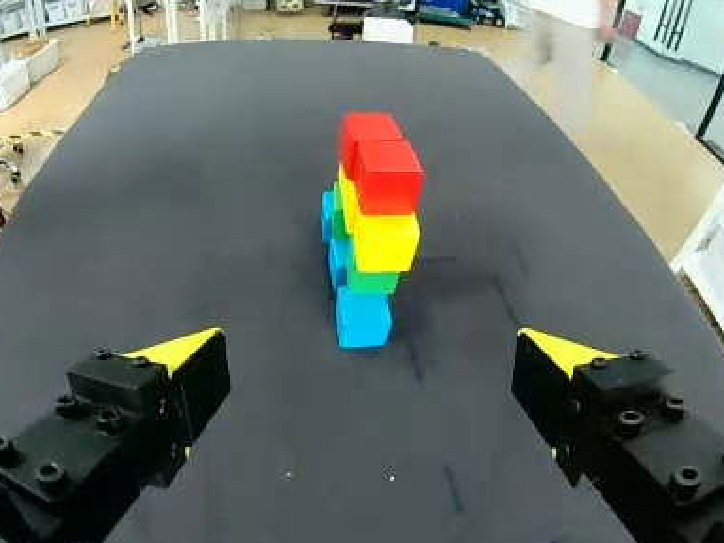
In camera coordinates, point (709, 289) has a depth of 110.1 cm.
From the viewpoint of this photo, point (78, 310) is 24.7 cm away.
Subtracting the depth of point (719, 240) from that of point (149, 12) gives 185.6 cm.
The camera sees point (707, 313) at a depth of 112.3 cm.
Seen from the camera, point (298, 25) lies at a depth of 288.8 cm.
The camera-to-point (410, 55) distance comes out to 62.2 cm.
